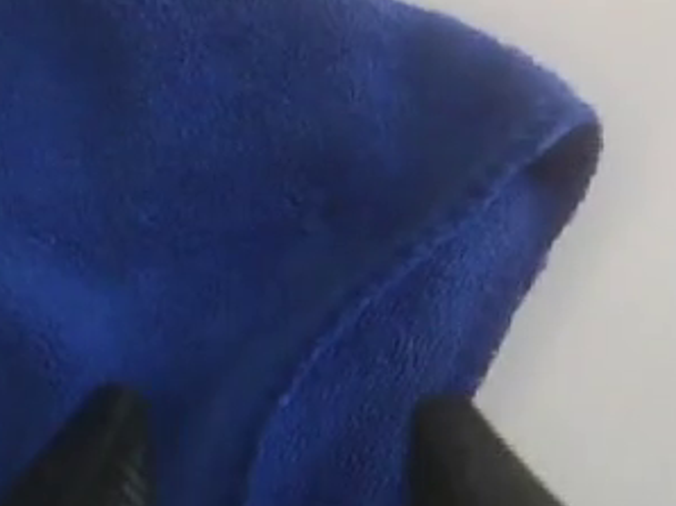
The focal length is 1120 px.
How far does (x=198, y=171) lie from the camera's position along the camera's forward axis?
18.4cm

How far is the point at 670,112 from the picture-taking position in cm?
20.6

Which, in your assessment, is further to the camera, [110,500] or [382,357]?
[382,357]

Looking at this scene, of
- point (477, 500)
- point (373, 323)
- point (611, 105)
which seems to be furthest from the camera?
point (611, 105)

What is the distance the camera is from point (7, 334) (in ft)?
0.592

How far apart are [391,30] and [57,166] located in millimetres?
60

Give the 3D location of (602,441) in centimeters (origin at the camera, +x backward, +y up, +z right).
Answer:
(-19.8, -3.2, 4.5)

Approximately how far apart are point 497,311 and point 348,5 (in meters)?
0.056

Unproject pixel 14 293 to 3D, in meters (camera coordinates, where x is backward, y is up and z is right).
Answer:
(-0.181, -0.007, -0.053)

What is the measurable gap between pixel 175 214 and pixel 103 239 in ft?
0.042

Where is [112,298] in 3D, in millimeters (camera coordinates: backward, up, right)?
(-183, -7, -37)

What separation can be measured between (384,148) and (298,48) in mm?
22

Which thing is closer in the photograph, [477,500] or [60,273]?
[477,500]

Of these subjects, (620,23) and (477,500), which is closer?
(477,500)

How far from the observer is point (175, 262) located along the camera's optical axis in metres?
0.184

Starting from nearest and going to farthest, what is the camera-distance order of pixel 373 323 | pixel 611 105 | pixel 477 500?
pixel 477 500
pixel 373 323
pixel 611 105

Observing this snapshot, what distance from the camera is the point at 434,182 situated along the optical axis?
17.9 cm

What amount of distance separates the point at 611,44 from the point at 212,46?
0.075m

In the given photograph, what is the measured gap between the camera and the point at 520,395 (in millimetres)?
198

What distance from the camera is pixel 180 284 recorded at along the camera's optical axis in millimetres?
184

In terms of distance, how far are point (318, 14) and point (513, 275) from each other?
0.054 m

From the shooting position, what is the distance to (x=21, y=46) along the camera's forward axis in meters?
0.188

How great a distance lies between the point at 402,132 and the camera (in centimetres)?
18.3
